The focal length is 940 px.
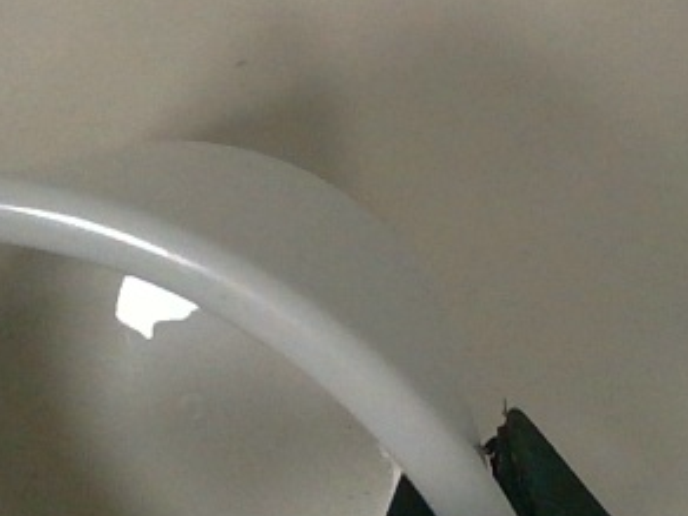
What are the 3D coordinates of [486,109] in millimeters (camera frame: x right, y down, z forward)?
(29, -31, 191)

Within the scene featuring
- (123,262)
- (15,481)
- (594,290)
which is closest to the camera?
(123,262)

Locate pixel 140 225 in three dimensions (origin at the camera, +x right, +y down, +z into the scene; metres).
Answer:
(-0.015, -0.002, 0.067)

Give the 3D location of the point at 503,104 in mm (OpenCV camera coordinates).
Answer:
(33, -32, 192)

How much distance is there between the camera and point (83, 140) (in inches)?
7.20

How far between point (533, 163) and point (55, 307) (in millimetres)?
98

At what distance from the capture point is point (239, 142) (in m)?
0.186

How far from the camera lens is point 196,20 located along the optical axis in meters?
0.186

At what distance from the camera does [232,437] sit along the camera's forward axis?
0.163 metres

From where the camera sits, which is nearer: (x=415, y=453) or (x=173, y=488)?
(x=415, y=453)

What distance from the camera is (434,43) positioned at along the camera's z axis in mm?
190

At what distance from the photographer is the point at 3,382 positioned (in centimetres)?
16.0

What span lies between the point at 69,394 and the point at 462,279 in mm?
79

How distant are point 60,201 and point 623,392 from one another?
5.97 inches

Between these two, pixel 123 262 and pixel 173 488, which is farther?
pixel 173 488

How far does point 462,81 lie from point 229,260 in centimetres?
13.3

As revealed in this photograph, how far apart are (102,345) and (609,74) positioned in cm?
11.5

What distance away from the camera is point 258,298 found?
2.65 inches

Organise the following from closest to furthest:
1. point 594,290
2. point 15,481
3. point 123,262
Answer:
point 123,262 < point 15,481 < point 594,290

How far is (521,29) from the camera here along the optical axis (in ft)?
0.631

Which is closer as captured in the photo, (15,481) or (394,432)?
(394,432)

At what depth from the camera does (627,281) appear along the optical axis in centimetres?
19.4

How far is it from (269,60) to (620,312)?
8.9cm
